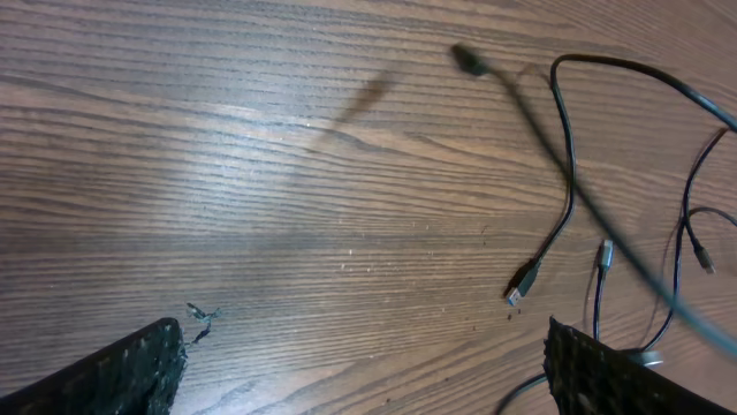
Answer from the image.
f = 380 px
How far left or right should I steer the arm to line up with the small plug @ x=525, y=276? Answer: Seen from the wrist camera, the small plug @ x=525, y=276 is offset from the fingertips by 0.140 meters to the right.
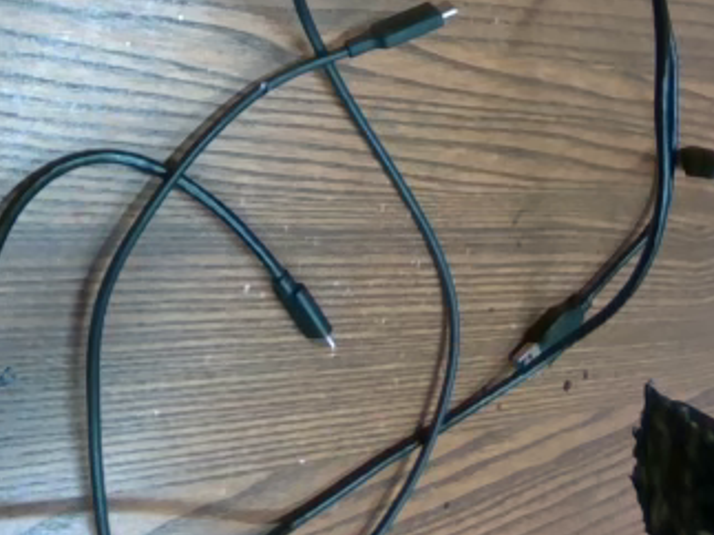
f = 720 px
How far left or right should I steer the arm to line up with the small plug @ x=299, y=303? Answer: Seen from the wrist camera, the small plug @ x=299, y=303 is offset from the fingertips by 0.001 meters to the right.
